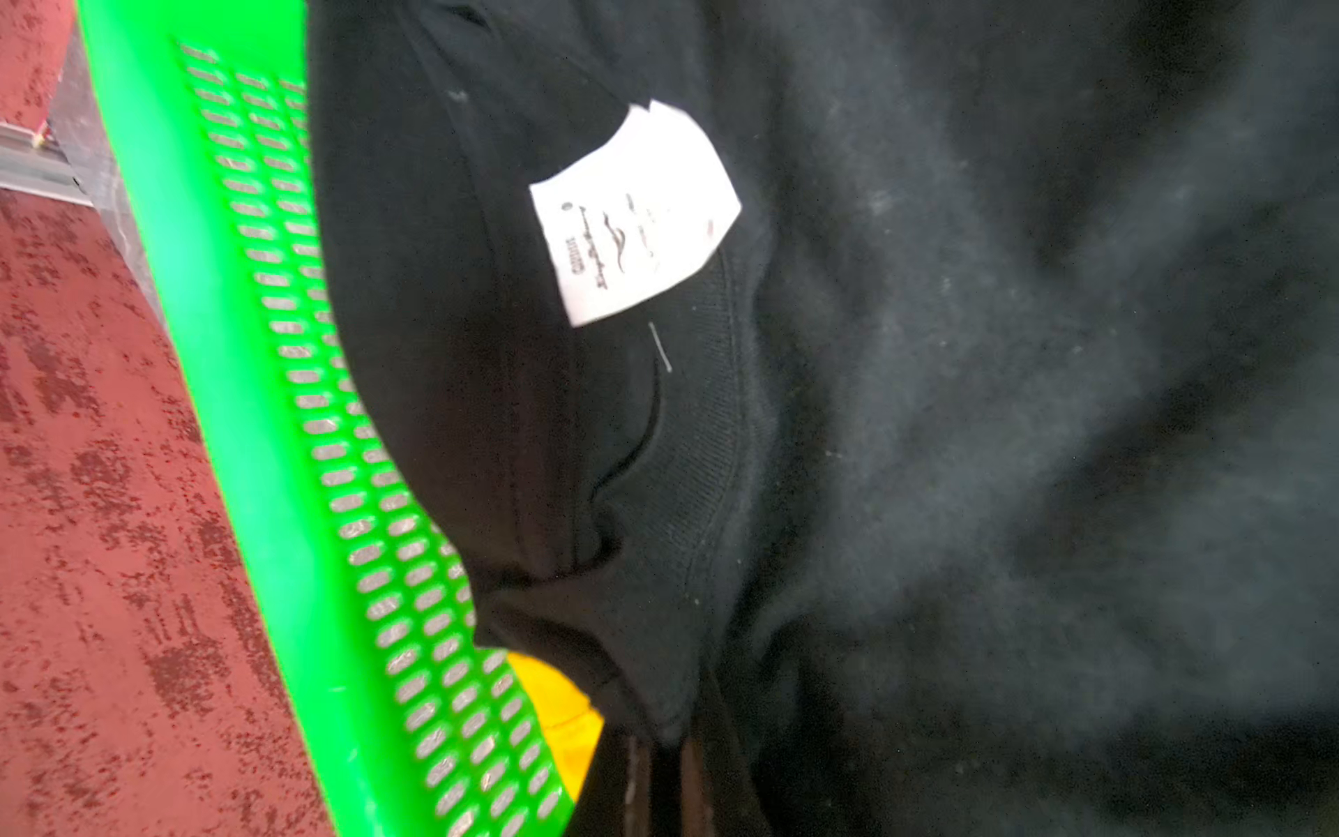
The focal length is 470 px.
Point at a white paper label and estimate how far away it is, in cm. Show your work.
Position in the image: (639, 210)
Endpoints: (548, 248), (720, 162)
Size in pixels = √((720 − 548)² + (248 − 162)²) = 192 px
Actual size ≈ 4.7 cm
Distance = focal length × actual size ÷ size in pixels = 470 × 4.7 ÷ 192 = 11.5 cm
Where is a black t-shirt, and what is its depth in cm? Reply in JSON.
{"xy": [959, 498], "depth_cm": 8.7}
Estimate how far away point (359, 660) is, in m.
0.12
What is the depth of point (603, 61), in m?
0.12
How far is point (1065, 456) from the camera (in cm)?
8.3
